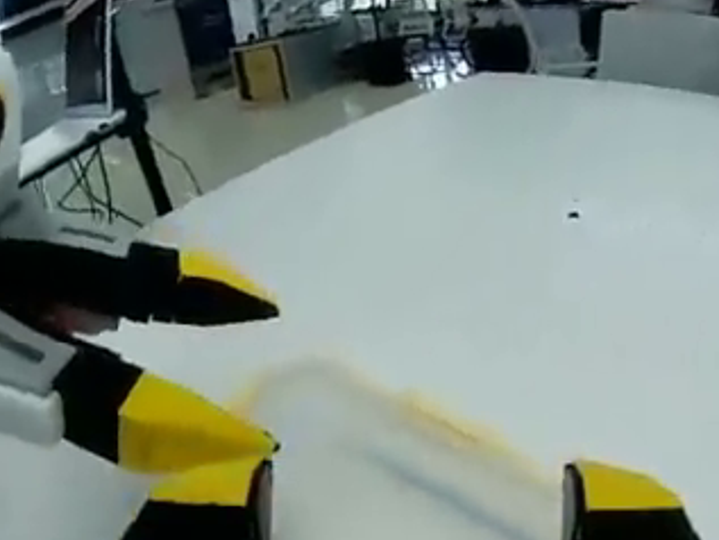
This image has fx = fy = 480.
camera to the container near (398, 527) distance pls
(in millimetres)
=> 216 millimeters
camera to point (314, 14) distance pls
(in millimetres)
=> 4942 millimeters
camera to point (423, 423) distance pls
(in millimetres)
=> 270 millimeters
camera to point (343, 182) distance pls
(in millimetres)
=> 612 millimeters
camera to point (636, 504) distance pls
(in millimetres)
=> 78 millimeters
